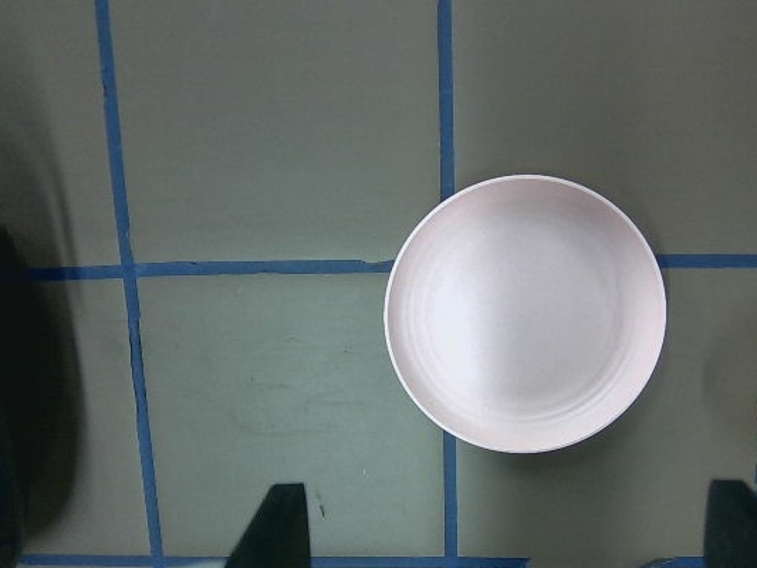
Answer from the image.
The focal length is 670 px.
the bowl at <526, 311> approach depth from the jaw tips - 33.4 centimeters
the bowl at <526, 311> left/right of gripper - Right
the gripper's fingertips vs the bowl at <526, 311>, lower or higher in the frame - Lower
